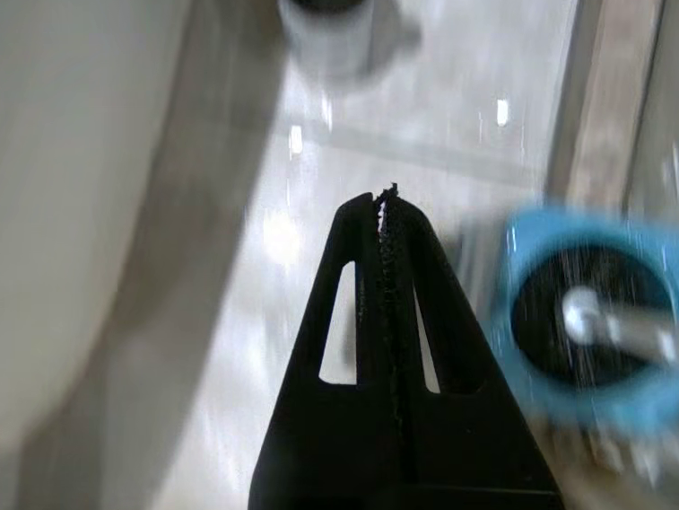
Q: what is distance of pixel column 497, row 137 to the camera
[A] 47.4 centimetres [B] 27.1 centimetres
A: [A]
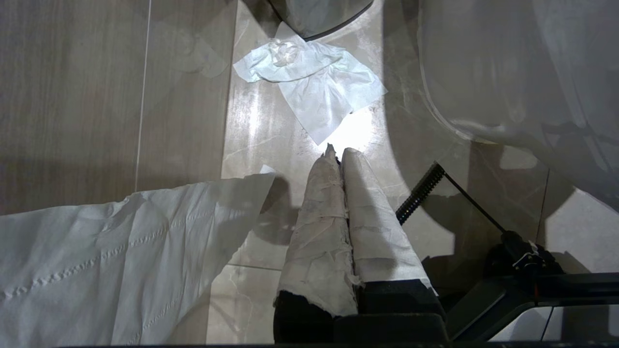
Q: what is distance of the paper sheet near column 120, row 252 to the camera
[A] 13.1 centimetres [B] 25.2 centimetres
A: [A]
